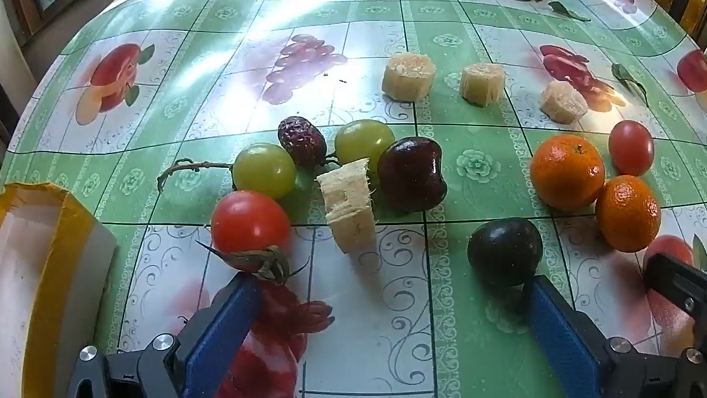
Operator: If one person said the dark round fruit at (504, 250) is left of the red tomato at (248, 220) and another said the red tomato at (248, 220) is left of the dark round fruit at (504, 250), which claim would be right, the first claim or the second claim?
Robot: the second claim
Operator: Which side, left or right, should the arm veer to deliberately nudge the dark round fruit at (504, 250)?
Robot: right
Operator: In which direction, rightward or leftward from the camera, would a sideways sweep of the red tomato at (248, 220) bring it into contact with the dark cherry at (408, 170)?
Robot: rightward
